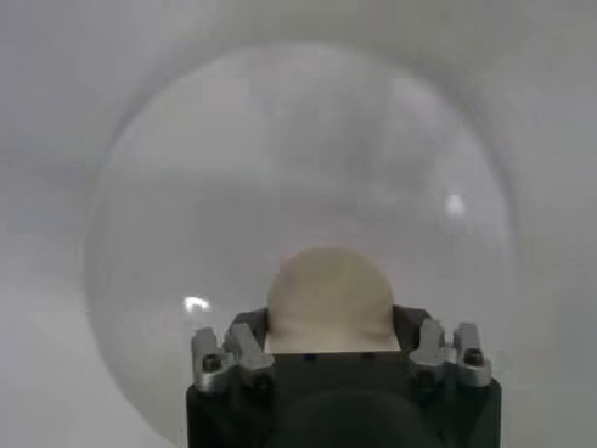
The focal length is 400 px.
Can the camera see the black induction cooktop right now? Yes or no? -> no
At which pixel can you see a plate, and how far away, in millimetres? -> (174, 218), 298 mm
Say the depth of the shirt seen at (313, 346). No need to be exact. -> The camera can't see the shirt from here.
